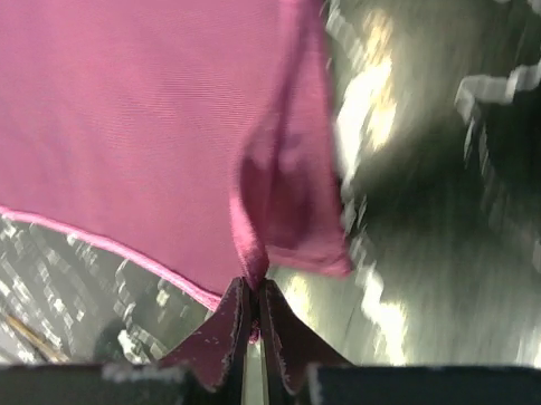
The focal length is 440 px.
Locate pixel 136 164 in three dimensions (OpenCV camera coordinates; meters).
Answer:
(-0.055, -0.015, 0.180)

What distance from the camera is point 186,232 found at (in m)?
0.184

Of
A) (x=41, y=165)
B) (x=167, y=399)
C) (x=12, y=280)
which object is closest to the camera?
(x=167, y=399)

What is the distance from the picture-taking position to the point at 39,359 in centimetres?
50.3

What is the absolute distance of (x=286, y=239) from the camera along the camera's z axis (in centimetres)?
15.1

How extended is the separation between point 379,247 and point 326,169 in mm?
30

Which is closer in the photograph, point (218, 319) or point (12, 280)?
point (218, 319)

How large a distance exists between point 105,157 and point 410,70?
0.136m

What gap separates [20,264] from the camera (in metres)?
0.357

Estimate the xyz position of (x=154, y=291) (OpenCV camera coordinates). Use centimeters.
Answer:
(-6.4, 4.9, 23.8)

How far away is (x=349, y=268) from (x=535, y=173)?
0.064 meters

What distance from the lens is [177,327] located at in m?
0.245

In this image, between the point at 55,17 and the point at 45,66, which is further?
the point at 45,66

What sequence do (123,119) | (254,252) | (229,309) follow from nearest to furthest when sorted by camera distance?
(229,309) → (254,252) → (123,119)

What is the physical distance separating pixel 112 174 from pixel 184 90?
0.071 m

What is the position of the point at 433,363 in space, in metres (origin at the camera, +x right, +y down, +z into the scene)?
(0.055, 0.055, 0.146)

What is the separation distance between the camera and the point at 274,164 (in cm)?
13.8

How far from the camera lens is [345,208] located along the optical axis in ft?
0.445

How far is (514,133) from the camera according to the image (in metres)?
0.099

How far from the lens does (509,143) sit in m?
0.101

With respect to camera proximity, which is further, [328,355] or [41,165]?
[41,165]

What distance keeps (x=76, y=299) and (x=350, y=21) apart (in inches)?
11.56
